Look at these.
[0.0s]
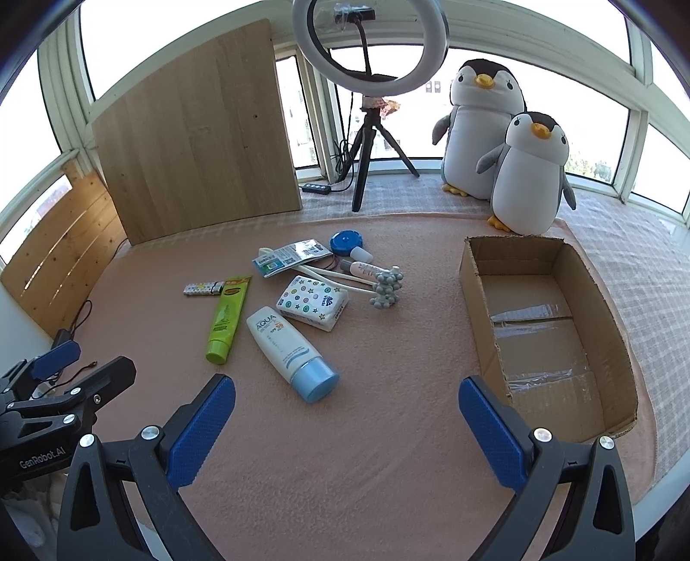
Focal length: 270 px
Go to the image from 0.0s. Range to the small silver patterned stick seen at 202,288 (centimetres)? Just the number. 39.1
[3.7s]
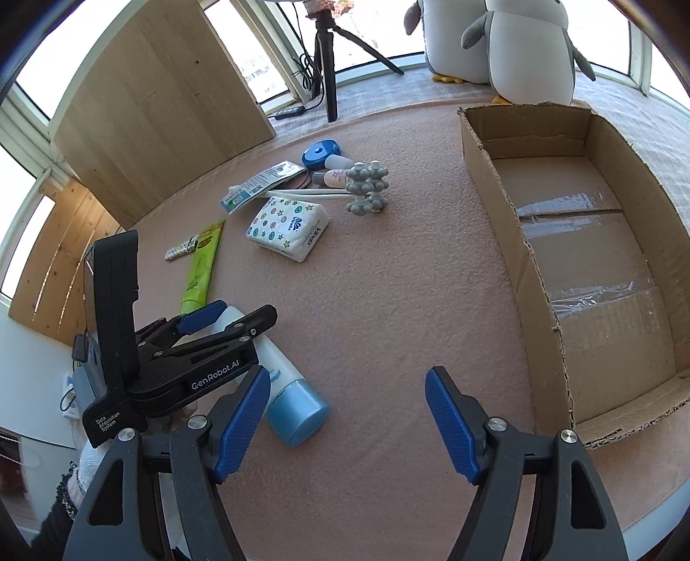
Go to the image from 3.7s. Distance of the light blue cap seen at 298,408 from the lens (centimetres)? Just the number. 16.4
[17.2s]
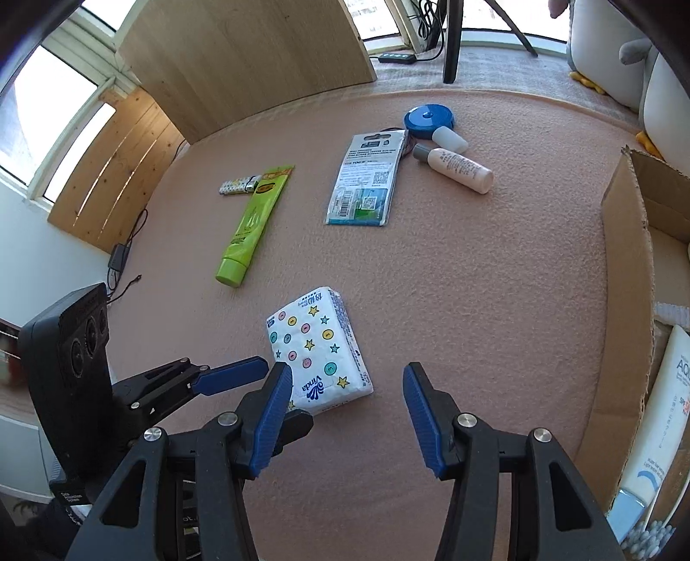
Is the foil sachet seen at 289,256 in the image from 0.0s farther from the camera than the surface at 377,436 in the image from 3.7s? Yes
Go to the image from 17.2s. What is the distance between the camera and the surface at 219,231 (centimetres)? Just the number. 30.6
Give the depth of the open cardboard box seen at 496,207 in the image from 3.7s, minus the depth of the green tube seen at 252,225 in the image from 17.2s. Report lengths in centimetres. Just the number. -9.5
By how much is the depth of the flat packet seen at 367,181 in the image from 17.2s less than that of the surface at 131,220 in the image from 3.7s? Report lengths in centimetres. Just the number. 31.9
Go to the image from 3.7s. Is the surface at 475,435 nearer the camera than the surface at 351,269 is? Yes
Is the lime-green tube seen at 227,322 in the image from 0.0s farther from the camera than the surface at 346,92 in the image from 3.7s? No
